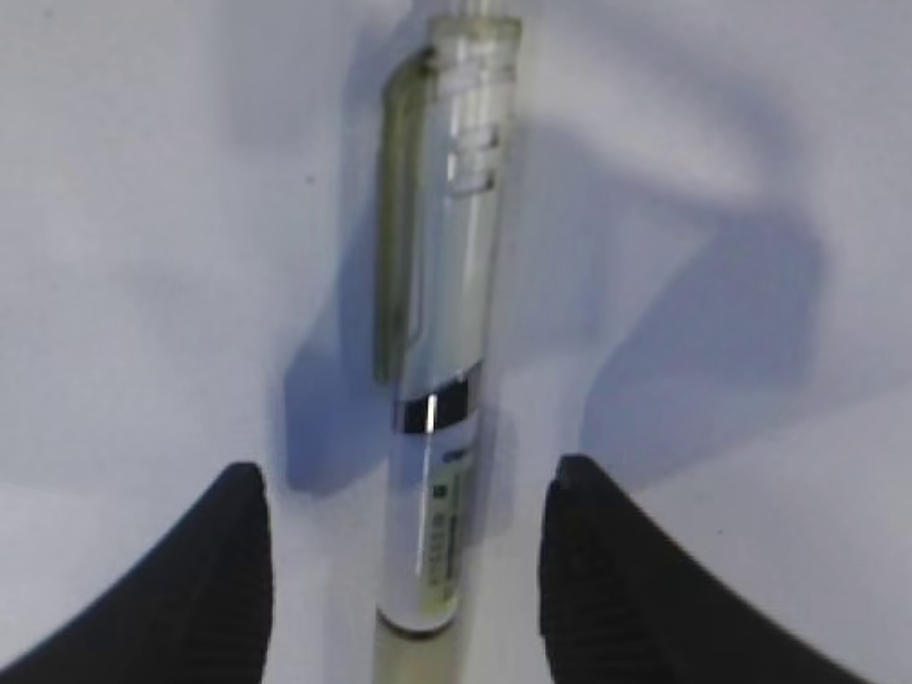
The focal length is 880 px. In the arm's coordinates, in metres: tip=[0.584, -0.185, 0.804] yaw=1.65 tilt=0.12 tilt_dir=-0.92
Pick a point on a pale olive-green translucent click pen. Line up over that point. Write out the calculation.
Pale olive-green translucent click pen: pixel (441, 354)
Going straight down, the gripper lands at: (399, 485)
Offset right in the image ≈ 0.005 m
Offset up in the image ≈ 0.020 m
Image right, in the arm's axes = (cos(yaw), sin(yaw)) = (cos(1.65), sin(1.65)) = (-0.079, 0.997)
Image up, in the arm's axes = (-sin(yaw), cos(yaw)) = (-0.997, -0.079)
Move = offset right × image right + offset up × image up = 0.005 × (-0.079, 0.997) + 0.020 × (-0.997, -0.079) = (-0.020, 0.003) m
New position = tip + move = (0.584, -0.185) + (-0.020, 0.003) = (0.564, -0.182) m
Length of the move = √((-0.020)² + 0.003²) = 0.02022 m
Already lined up (within 0.02 m)? 0.02022 ≥ 0.02, so no
